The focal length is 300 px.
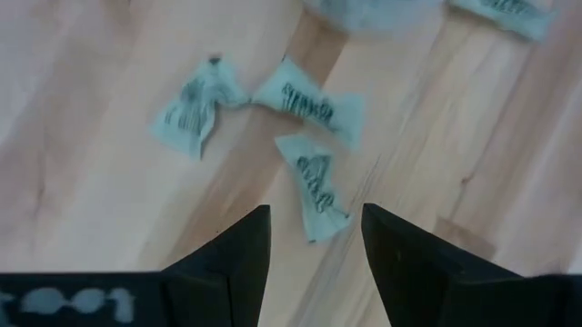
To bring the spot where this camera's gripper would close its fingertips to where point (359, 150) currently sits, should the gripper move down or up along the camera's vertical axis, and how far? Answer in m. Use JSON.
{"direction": "up", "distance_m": 0.028}

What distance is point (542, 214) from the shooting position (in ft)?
0.53

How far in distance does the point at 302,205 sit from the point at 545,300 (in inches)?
4.59

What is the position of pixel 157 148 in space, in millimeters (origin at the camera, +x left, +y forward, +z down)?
(69, 149, -9)

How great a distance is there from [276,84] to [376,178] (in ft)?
0.23

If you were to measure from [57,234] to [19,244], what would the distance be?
0.060ft

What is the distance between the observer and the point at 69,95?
0.15m

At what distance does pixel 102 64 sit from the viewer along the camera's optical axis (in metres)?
0.15

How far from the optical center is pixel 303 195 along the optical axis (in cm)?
15.0

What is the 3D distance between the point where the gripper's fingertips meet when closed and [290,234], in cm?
4.7

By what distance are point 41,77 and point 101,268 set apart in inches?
3.94

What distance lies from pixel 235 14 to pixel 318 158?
87 millimetres

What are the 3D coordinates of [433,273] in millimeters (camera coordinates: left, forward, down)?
(-30, 63, 23)

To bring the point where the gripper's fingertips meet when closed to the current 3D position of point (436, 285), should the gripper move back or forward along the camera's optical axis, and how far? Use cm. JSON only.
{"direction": "back", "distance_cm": 4.8}

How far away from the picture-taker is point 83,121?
0.15m

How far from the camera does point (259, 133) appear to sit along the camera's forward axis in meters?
0.15

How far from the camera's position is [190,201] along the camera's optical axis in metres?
0.15

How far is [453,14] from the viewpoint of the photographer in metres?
0.16

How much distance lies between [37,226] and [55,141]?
1.69 inches

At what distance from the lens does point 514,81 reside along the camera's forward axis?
0.538 ft

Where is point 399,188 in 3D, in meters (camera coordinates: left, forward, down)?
(-0.057, 0.157, 0.012)

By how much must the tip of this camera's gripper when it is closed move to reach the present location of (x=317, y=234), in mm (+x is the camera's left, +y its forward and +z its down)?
(-2, 39, 15)
